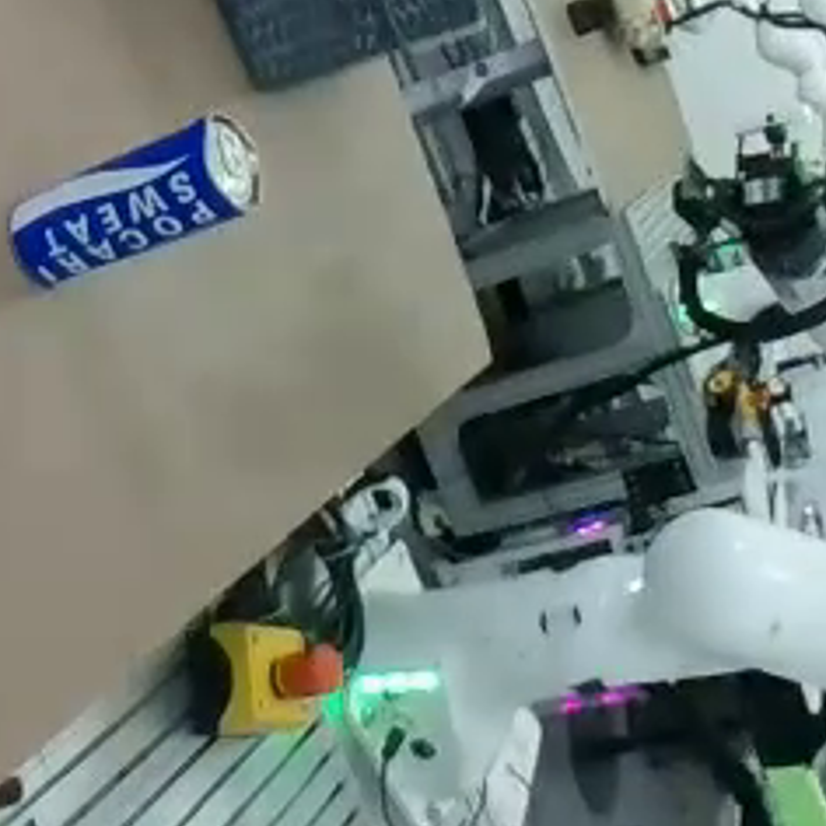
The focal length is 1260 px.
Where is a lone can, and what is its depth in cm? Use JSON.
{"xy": [134, 204], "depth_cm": 61.5}
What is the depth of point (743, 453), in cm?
286.2
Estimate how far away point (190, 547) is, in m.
0.73
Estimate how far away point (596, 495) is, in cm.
298.8
